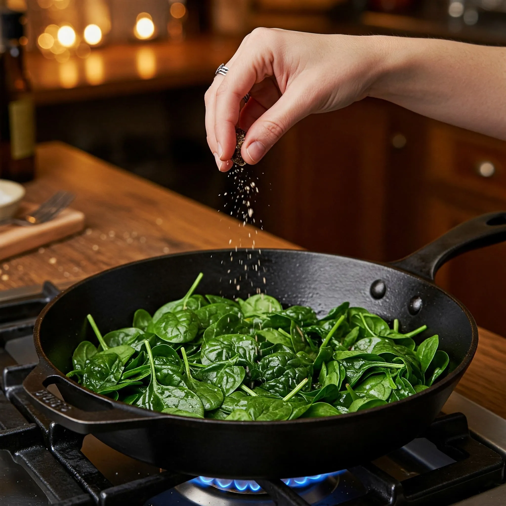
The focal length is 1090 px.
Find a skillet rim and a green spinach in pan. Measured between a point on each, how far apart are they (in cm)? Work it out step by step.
Skillet rim: pixel (255, 424), depth ≈ 64.7 cm
Green spinach in pan: pixel (258, 361), depth ≈ 78.1 cm
Gap across the image ≈ 2.4 cm
Depth gap = 78.1 − 64.7 = 13.4 cm
Total distance = √(gap across the image² + depth gap²) = √(2.4² + 13.4²) = 13.6 cm
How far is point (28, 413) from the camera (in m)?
0.79
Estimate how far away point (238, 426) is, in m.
0.65
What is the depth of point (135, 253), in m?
1.13
